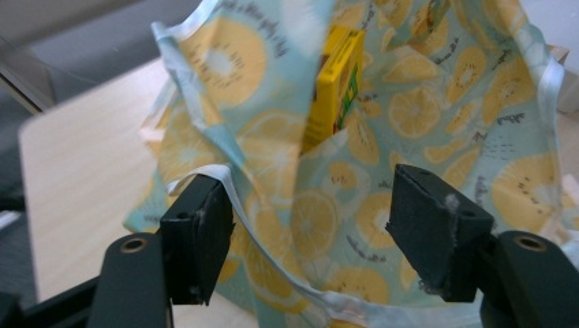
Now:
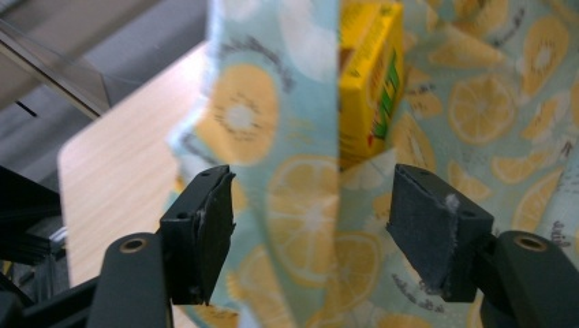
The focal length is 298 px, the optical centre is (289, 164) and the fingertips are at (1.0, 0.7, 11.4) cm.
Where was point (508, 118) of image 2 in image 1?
[436, 119]
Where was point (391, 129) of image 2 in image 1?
[344, 120]
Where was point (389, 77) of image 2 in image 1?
[351, 83]
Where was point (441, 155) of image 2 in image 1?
[384, 146]
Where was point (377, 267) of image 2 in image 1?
[335, 228]
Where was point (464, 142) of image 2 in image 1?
[403, 137]
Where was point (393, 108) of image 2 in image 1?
[349, 107]
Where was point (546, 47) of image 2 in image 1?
[470, 68]
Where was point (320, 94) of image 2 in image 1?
[305, 68]
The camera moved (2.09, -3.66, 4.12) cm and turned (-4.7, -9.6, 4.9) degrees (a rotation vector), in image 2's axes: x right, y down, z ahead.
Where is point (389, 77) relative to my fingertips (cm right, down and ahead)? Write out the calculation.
In image 1: (351, 83)
Lens distortion: small
Without the rotation = (351, 83) rotated by (4.7, 9.6, -4.9) degrees = (399, 44)
Parallax in y = 44 − 77 = -33 px
Pixels from centre = 44 − 164 = -120 px
Depth = (focal length × move down − pixels from centre × move ahead) / parallax = (298 × (-3.66) − (-120) × 4.12) / (-33) = (-1090.68 − (-494.4)) / (-33) = -596.28 / (-33) = 18.1 cm
Right of the camera = (x − centre x) × depth / focal length = (389 − 289) × 18.1 / 298 = 6.1 cm
Down from the camera = (y − centre y) × depth / focal length = (77 − 164) × 18.1 / 298 = -5.3 cm
From the fingertips = (right, down, depth) − fingertips = (6.1, -5.3, 18.1) − (1.0, 0.7, 11.4) = (5.1, -6.0, 6.7) cm
Between the fingers? no
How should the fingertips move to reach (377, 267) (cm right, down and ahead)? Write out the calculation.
In image 1: (335, 228)
Lens distortion: small
Without the rotation = (335, 228) rotated by (4.7, 9.6, -4.9) degrees = (391, 199)
Parallax in y = 199 − 267 = -68 px
Pixels from centre = 199 − 164 = 35 px
Depth = (focal length × move down − pixels from centre × move ahead) / parallax = (298 × (-3.66) − 35 × 4.12) / (-68) = (-1090.68 − 144.2) / (-68) = -1234.88 / (-68) = 18.2 cm
Right of the camera = (x − centre x) × depth / focal length = (377 − 289) × 18.2 / 298 = 5.4 cm
Down from the camera = (y − centre y) × depth / focal length = (267 − 164) × 18.2 / 298 = 6.3 cm
From the fingertips = (right, down, depth) − fingertips = (5.4, 6.3, 18.2) − (1.0, 0.7, 11.4) = (4.4, 5.6, 6.8) cm
Between the fingers? no
